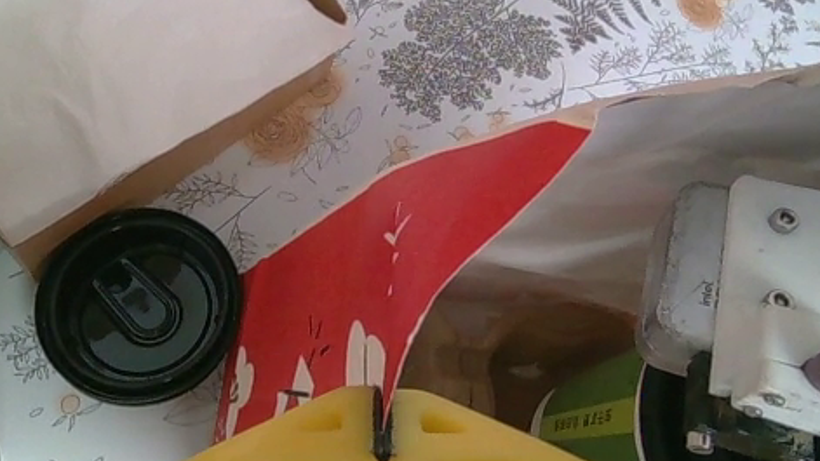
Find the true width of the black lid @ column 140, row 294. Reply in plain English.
Maybe 90mm.
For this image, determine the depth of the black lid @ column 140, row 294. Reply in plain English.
Somewhere near 326mm.
